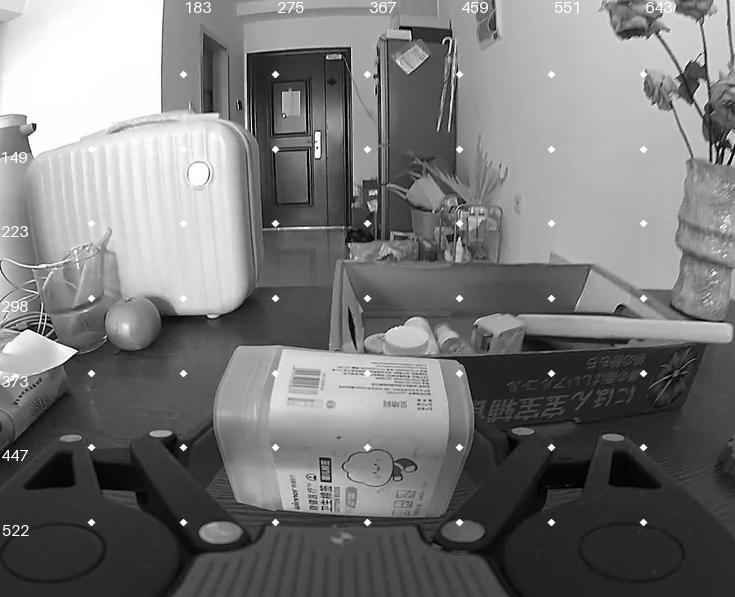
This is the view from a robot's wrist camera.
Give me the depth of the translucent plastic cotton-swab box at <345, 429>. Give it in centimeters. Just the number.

11.3

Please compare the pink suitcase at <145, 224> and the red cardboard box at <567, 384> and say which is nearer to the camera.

red cardboard box

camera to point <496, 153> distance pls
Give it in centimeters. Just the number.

208.0

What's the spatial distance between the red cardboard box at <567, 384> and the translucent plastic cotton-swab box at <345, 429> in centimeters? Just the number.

22.2

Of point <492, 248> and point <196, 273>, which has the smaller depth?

point <196, 273>

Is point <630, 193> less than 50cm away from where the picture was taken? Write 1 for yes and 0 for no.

0

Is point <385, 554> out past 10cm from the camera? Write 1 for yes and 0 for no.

0

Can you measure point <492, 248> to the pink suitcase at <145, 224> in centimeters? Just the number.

186.0

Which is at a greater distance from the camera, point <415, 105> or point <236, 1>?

point <236, 1>

